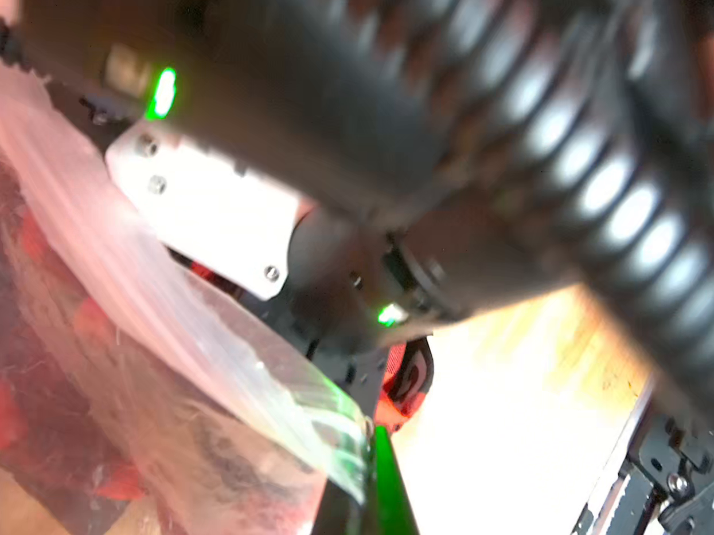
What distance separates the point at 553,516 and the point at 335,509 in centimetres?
30.7

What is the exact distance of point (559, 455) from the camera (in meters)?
0.316

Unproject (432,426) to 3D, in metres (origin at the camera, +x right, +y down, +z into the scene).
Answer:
(0.058, 0.112, 0.304)

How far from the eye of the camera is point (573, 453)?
12.56 inches

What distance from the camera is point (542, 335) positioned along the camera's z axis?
1.114ft

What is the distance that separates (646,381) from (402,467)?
232 mm

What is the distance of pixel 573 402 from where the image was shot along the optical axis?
0.329m

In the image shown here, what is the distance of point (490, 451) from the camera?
30.7 cm

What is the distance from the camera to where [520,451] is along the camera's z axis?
312 mm

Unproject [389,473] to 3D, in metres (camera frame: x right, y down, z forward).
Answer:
(0.007, 0.038, 0.081)

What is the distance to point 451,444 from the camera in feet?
0.997

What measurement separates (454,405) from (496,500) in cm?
6.7

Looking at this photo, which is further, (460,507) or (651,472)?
(651,472)

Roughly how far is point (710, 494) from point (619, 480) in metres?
0.084

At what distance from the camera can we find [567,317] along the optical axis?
349 millimetres

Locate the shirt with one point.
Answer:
[5, 264]
